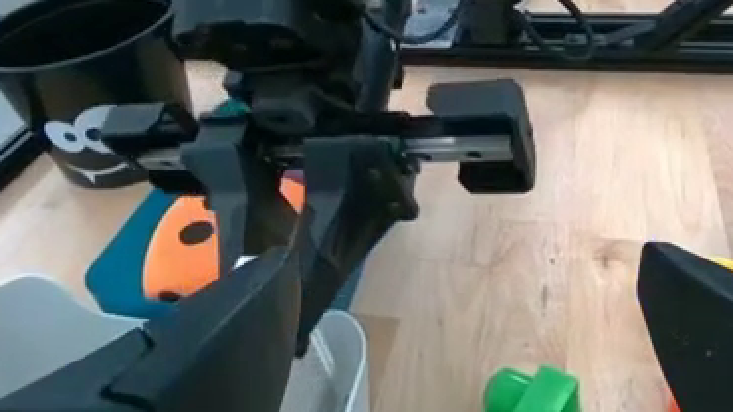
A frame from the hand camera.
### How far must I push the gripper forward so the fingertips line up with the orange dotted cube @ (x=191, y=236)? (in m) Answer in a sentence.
To be level with the orange dotted cube @ (x=191, y=236), the gripper must still advance 0.190 m.

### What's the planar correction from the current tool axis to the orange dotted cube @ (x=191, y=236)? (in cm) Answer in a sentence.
The gripper should go 11.8 cm to the left and 9.2 cm down.

